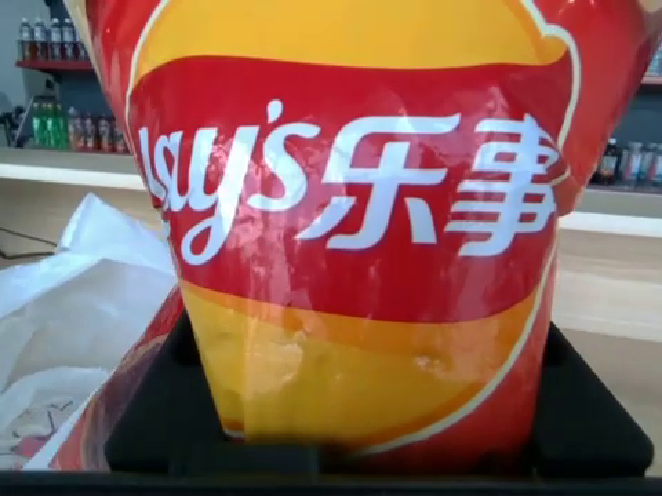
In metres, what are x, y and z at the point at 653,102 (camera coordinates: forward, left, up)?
(1.596, -1.121, 0.508)

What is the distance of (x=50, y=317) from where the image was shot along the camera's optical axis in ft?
1.10

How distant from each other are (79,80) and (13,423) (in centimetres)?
202.2

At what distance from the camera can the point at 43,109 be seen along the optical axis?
181.4cm

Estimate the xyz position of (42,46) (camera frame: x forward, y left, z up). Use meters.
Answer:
(1.708, 1.118, 0.783)

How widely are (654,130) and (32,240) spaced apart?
1908mm

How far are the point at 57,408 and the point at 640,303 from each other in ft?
1.75

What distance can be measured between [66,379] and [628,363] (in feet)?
1.64

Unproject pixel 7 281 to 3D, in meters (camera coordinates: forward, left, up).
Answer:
(0.318, 0.233, -0.024)

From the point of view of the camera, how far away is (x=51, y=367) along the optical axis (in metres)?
0.34

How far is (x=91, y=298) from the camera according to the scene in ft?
1.09

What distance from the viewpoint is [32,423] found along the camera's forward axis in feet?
1.04

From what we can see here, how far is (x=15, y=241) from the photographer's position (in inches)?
24.83

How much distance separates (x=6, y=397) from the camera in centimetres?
33.0

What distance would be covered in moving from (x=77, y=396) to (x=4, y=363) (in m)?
0.06

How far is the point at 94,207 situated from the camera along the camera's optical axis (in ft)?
0.94

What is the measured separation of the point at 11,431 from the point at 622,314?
551mm

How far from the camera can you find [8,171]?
1.714 feet
